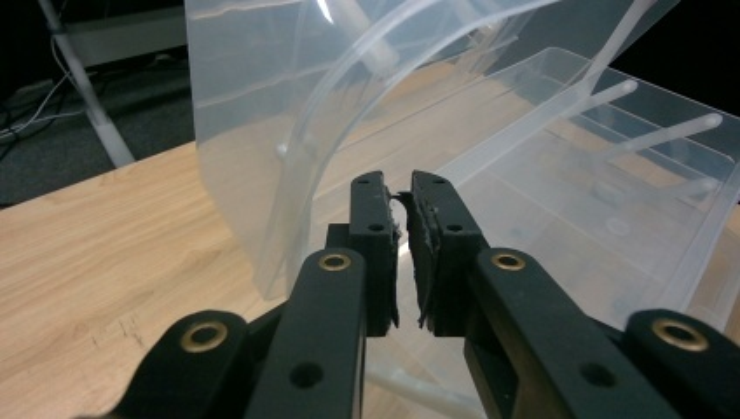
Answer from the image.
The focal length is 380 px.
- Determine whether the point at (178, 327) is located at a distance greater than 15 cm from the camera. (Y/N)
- N.
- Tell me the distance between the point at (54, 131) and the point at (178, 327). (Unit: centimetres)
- The direct distance between the point at (54, 131) and the point at (178, 327) works out to 190.9 cm.
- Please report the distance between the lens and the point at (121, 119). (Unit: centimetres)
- Measured from the camera, the point at (121, 119) is 158.9 cm away.
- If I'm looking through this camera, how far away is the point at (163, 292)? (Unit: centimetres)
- The estimated depth of the point at (163, 292) from the camera is 33.5 cm.
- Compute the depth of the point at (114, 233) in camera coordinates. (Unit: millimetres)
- The camera is separated from the point at (114, 233) by 376 mm.
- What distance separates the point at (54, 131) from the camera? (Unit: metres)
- The point at (54, 131) sits 1.491 m from the camera.
